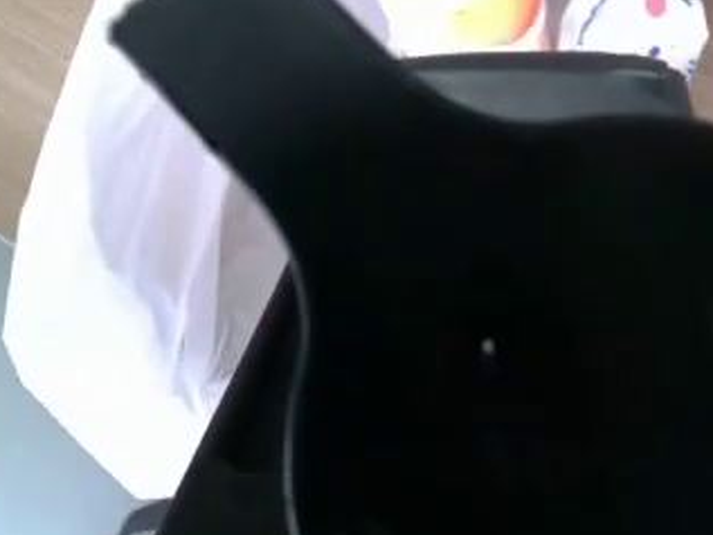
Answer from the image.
Q: Which one is more distant from the lens: point [174, 273] or point [48, 302]?
A: point [174, 273]
Q: From where this photo was taken, how far away is point [34, 28], in m?
A: 0.453 m
Q: How far into the scene is point [104, 425], counting from the camera, in m?
A: 0.292 m
Q: point [14, 504] or point [678, 23] nearer to camera
A: point [678, 23]
